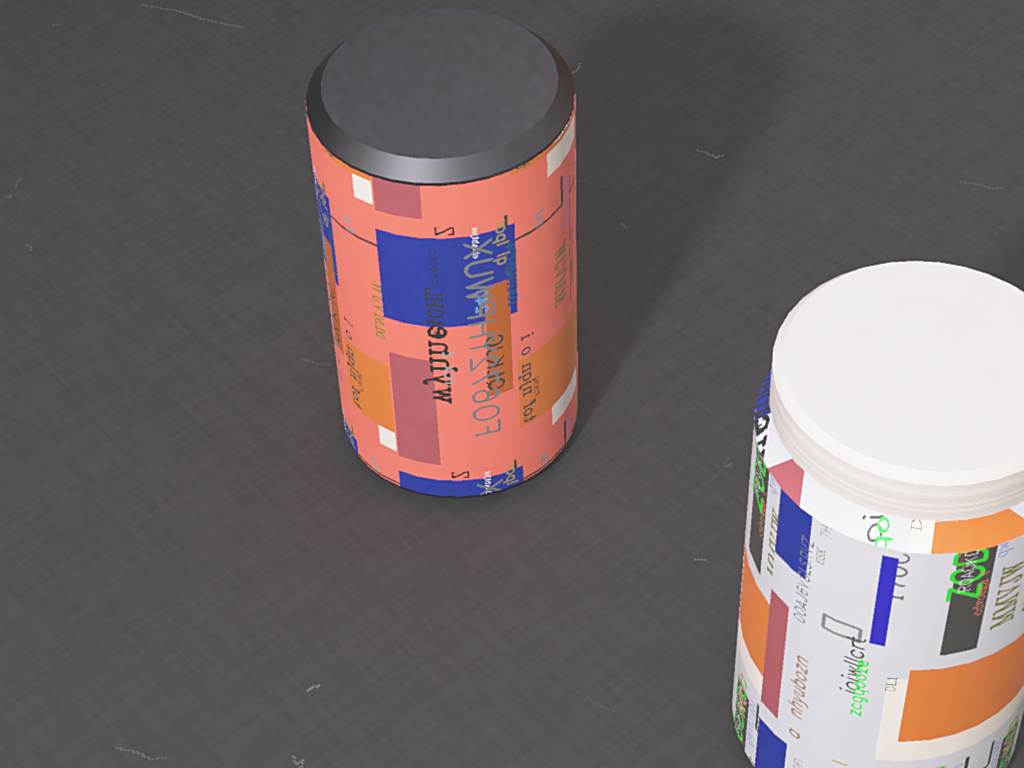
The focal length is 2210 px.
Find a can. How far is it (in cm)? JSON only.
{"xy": [449, 247], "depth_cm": 53.4}
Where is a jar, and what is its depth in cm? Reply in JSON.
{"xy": [887, 527], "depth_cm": 45.0}
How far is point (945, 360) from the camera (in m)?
0.46
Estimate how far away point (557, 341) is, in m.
0.58
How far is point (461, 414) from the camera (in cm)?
57.7
